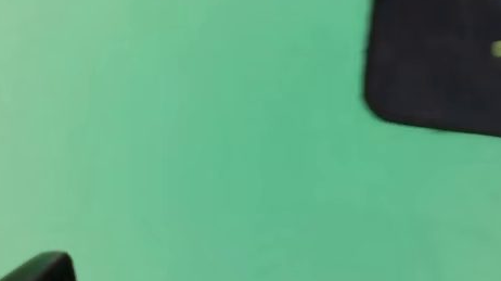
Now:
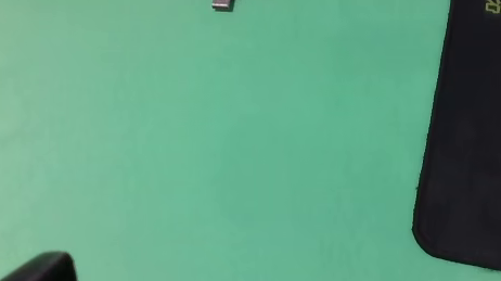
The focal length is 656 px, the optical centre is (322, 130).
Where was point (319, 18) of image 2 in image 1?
out of view
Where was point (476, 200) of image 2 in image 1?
[424, 60]
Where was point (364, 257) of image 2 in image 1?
[313, 129]
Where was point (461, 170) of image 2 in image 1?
[407, 30]
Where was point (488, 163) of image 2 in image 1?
[435, 20]
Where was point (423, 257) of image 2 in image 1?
[372, 124]
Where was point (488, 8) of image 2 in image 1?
out of view
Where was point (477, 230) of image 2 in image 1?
[426, 92]
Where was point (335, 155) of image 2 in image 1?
[274, 21]
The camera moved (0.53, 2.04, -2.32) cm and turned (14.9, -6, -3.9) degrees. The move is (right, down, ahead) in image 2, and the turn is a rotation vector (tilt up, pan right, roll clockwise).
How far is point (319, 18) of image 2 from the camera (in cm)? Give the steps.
Match in image 1: out of view, so can't triangulate
Depth by eye ≈ 45.7 cm
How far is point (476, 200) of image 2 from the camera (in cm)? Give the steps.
Match in image 1: (424, 60)
Lens distortion: small
Corrected for the turn = (424, 60) rotated by (-14.9, 6, 3.9) degrees = (496, 242)
Disparity in y = 242 − 200 = 42 px
Pixels from centre = 242 − 130 = 112 px
Depth = (focal length × move down − pixels from centre × move ahead) ÷ disparity = (656 × 2.04 − 112 × (-2.32)) ÷ 42 = (1338.24 − (-259.84)) ÷ 42 = 1598.08 ÷ 42 = 38.0 cm
